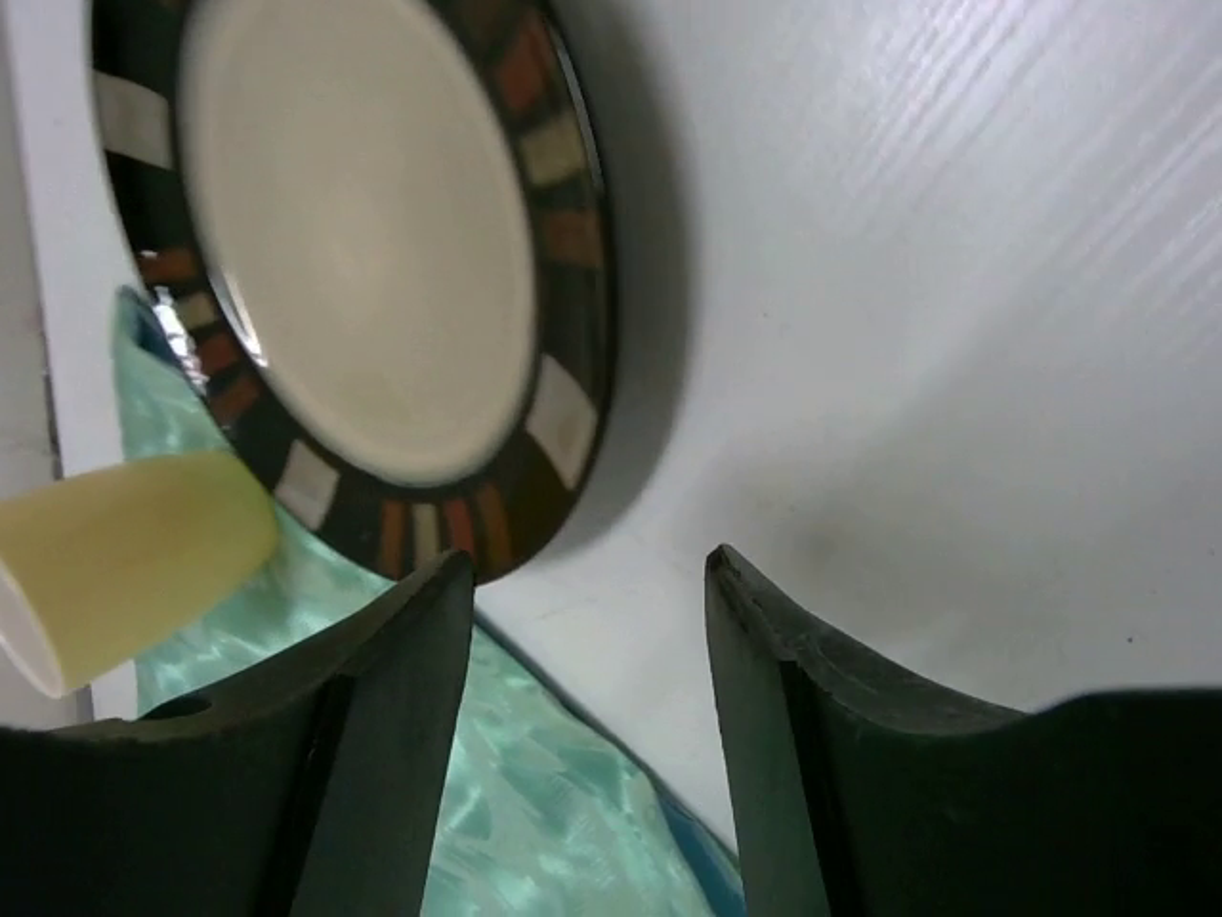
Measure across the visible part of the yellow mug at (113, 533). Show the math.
True size ~ 7.2 cm
Endpoints: (81, 477), (170, 633)
Apparent size = sqrt((170 - 81)**2 + (633 - 477)**2) = 180 px
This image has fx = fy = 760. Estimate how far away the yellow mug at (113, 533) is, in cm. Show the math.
Depth = focal length * true size / apparent size = 760 * 7.2 / 180 = 30.4 cm
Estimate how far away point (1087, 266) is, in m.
0.134
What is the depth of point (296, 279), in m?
0.258
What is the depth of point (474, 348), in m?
0.218
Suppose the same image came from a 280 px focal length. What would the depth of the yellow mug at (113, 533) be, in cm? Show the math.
Depth = focal length * true size / apparent size = 280 * 7.2 / 180 = 11.2 cm
